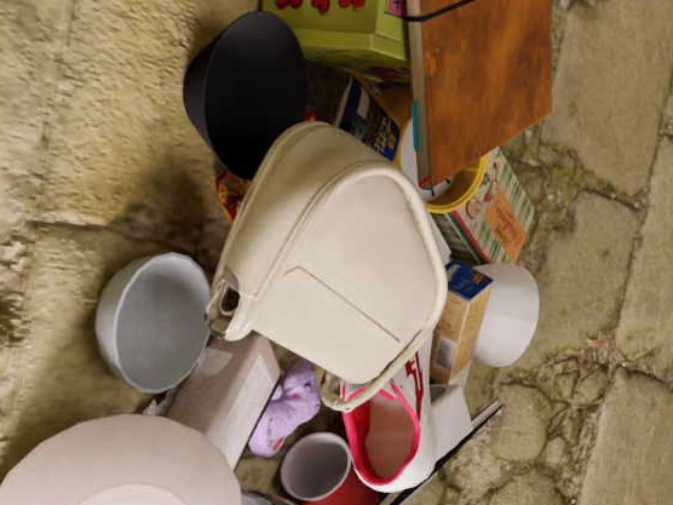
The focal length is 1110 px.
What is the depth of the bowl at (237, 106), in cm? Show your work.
Edges: (298, 42), (202, 138)
Real size ≈ 10.4 cm
Size in pixels = sqrt((298 - 202)^2 + (138 - 42)^2) = 136 px
Distance from the camera = focal length * real size / size in pixels = 1110 * 10.4 / 136 = 84.9 cm
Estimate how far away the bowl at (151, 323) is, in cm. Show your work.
Edges: (152, 255), (151, 393)
Real size ≈ 10.4 cm
Size in pixels = sqrt((152 - 151)^2 + (393 - 255)^2) = 138 px
Distance from the camera = focal length * real size / size in pixels = 1110 * 10.4 / 138 = 83.7 cm
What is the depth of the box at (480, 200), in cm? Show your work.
Edges: (464, 169), (515, 262)
Real size ≈ 11.8 cm
Size in pixels = sqrt((515 - 464)^2 + (262 - 169)^2) = 106 px
Distance from the camera = focal length * real size / size in pixels = 1110 * 11.8 / 106 = 123.6 cm
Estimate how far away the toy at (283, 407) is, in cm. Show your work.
Edges: (308, 361), (256, 456)
Real size ≈ 9.8 cm
Size in pixels = sqrt((308 - 256)^2 + (456 - 361)^2) = 108 px
Distance from the camera = focal length * real size / size in pixels = 1110 * 9.8 / 108 = 100.7 cm
